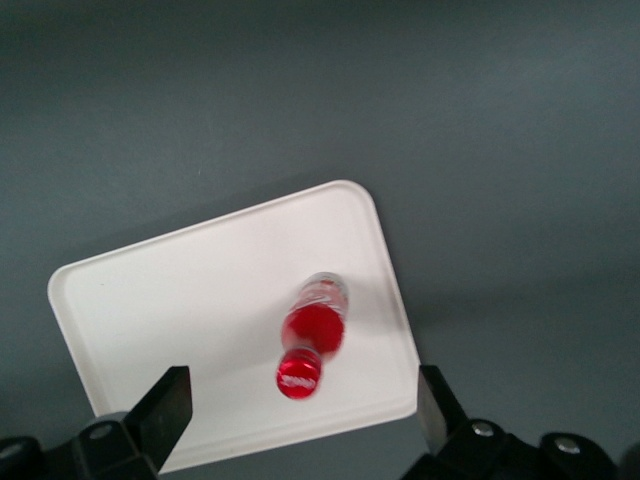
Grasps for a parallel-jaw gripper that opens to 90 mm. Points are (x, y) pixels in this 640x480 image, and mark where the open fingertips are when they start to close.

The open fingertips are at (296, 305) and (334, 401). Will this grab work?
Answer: Yes

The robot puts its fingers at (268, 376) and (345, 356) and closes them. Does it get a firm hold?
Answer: Yes

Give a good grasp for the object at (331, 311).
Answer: [[269, 338], [342, 354]]

